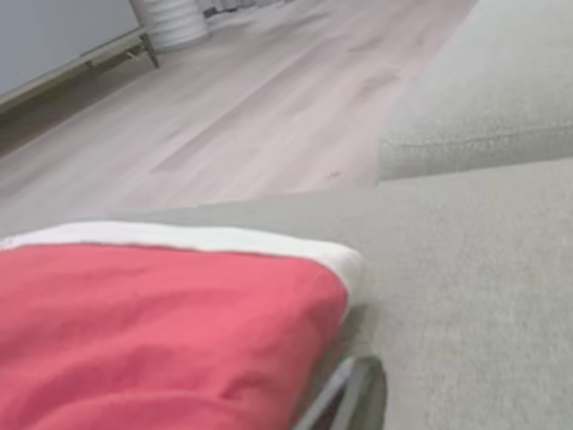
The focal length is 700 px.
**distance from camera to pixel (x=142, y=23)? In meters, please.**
approximately 3.323 m

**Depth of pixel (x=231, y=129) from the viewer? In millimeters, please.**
approximately 2103 mm

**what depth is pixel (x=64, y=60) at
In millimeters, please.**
approximately 2852 mm

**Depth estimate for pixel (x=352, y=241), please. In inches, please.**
approximately 13.6 in

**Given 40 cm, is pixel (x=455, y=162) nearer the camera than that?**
nope

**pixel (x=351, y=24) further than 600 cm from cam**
nope

